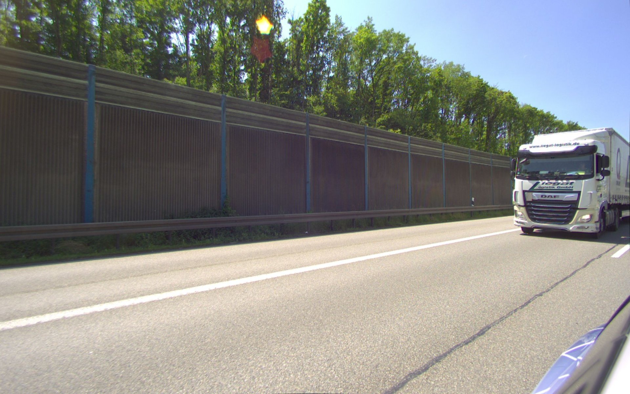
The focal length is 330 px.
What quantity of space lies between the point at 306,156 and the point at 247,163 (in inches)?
119

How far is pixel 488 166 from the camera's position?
26.3 meters

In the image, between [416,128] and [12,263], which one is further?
[416,128]

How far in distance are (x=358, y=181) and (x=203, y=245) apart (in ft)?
30.3

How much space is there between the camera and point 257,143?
499 inches

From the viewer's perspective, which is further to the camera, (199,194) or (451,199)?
(451,199)

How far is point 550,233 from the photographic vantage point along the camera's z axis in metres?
12.4

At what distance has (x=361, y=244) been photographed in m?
9.51

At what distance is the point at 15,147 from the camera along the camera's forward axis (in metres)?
8.14

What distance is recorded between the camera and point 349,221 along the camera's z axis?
48.1 feet

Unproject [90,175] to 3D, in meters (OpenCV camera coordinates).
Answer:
(-6.22, -0.49, 9.18)

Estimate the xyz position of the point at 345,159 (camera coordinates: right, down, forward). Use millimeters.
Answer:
(1678, -1566, 15852)

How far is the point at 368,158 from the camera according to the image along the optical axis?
17.1m

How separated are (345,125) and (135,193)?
32.4ft

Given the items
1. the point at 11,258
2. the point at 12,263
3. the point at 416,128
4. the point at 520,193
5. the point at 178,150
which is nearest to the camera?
the point at 12,263

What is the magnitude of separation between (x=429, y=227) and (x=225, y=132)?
9.59 meters

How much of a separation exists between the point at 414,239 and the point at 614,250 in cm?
519

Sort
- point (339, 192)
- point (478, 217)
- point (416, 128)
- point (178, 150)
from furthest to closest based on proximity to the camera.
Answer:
point (416, 128), point (478, 217), point (339, 192), point (178, 150)

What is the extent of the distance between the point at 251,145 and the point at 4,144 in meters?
6.96

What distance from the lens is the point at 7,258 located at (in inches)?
280

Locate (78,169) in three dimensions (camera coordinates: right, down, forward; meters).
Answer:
(-6.41, -0.63, 8.98)

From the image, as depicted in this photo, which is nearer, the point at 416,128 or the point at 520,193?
the point at 520,193

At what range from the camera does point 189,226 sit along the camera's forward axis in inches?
376
